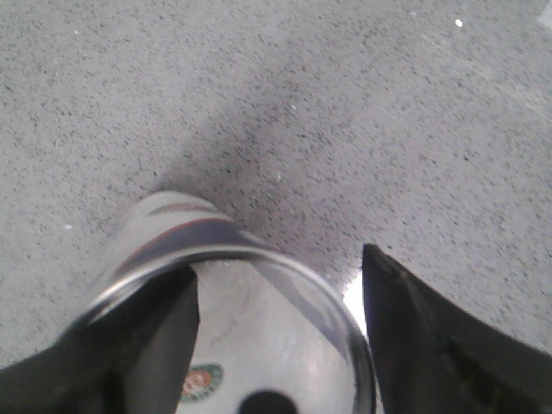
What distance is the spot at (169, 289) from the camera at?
About 9.7 cm.
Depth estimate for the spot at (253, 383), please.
About 15.9 cm.
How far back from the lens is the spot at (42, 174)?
About 31.9 cm.
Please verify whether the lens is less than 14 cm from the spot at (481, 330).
Yes.
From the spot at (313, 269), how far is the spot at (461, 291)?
About 10.2 cm.
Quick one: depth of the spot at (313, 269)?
About 29.3 cm.
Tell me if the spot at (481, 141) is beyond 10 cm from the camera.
Yes.
